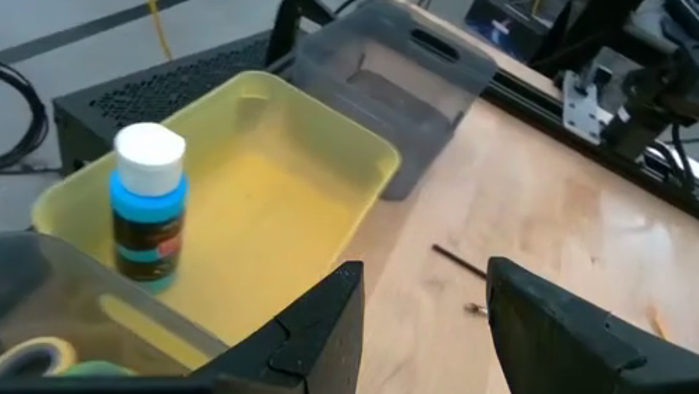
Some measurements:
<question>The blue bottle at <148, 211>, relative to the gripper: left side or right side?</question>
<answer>left</answer>
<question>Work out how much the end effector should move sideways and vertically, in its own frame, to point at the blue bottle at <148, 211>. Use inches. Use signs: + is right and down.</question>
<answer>(-4.5, 0.9)</answer>
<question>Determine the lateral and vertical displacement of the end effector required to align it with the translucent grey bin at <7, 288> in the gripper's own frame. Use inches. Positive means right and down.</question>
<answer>(-6.1, 1.5)</answer>
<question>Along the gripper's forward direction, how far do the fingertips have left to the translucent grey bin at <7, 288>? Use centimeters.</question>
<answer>5.5</answer>
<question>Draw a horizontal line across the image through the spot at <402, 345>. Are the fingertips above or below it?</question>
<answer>above</answer>
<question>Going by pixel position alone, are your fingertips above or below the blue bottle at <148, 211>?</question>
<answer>below</answer>
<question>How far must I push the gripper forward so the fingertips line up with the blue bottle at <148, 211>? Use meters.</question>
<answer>0.095</answer>
